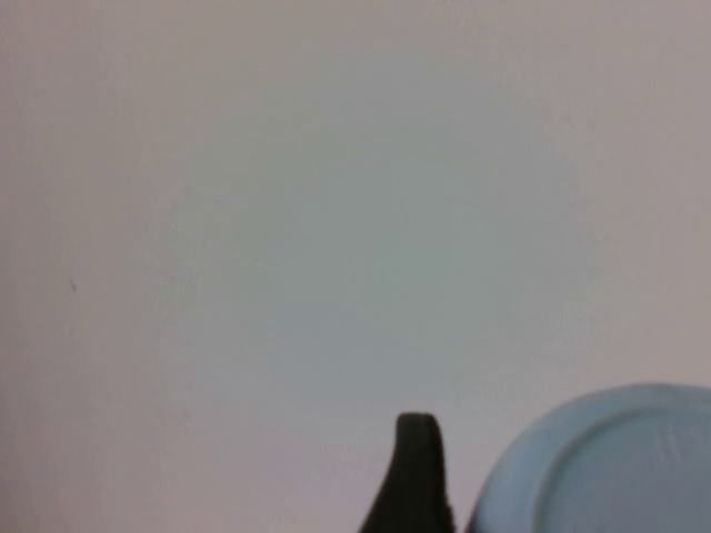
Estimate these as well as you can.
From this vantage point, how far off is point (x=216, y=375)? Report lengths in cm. Its depth is about 36.7 cm.
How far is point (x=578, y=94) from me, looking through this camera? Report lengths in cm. Looks like 32.7 cm.
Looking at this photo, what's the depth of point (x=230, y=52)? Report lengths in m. Around 0.368 m.
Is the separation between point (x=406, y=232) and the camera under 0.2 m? no
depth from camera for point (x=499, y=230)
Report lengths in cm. Depth: 33.4 cm.
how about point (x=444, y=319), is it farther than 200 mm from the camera yes
